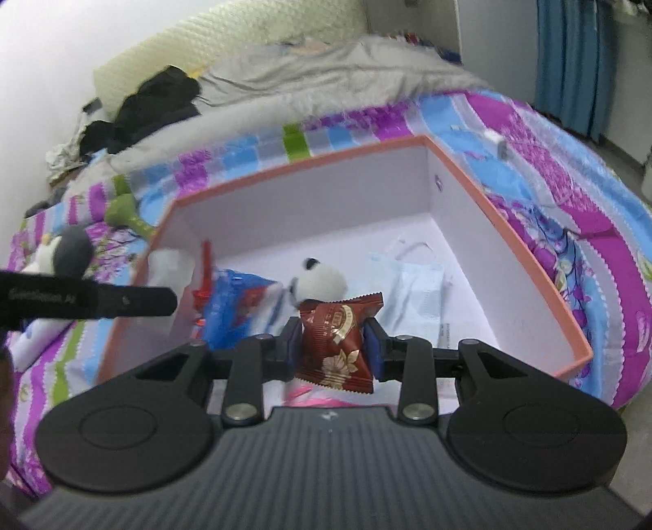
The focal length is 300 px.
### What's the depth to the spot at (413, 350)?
8.7 cm

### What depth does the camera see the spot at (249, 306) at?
30.7 cm

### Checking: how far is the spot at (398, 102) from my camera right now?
64.3 cm

